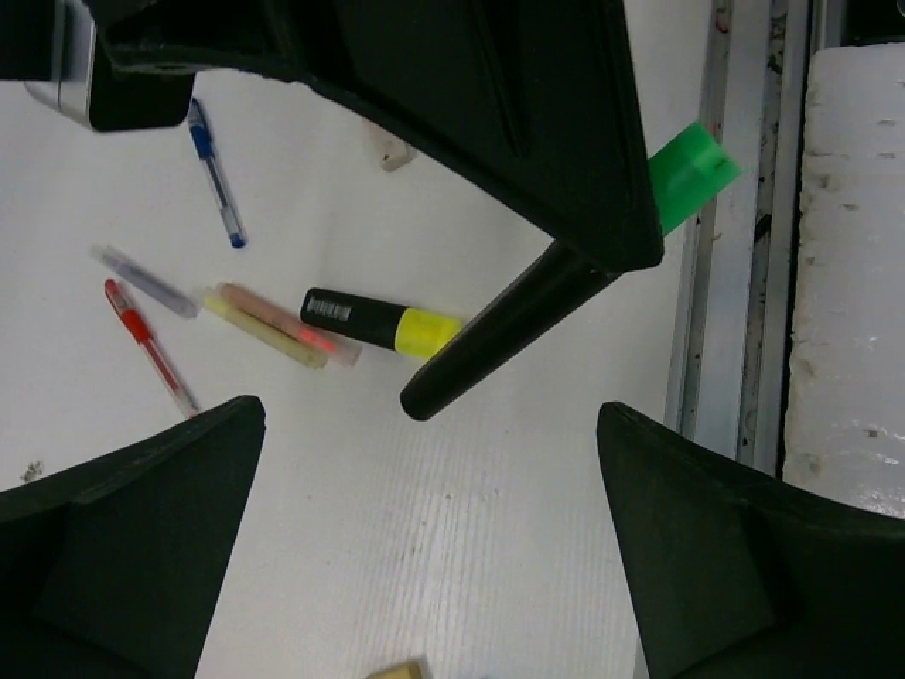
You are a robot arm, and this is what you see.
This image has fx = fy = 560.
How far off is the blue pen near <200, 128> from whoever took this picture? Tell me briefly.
About 41.8 cm from the camera.
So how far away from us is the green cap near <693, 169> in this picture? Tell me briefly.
11.1 cm from the camera.
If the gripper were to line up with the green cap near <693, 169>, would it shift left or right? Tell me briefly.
Right, judging by the image.
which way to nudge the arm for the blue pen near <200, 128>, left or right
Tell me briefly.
Going by the photo, left.
